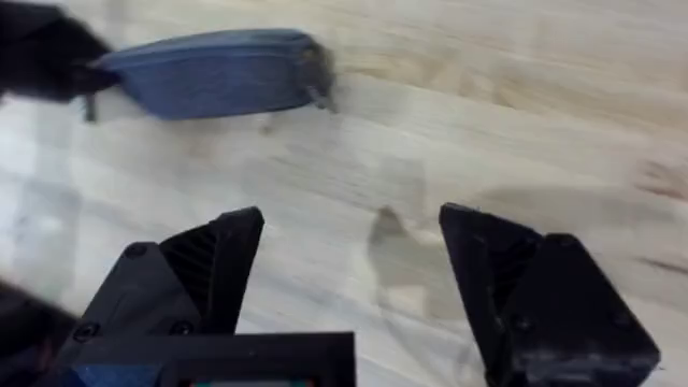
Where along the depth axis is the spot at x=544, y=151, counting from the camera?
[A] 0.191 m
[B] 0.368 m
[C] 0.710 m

[B]

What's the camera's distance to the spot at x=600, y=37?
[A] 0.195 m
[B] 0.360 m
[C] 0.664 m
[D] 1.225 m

[B]

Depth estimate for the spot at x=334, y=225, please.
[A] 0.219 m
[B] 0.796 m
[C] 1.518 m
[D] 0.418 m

[D]

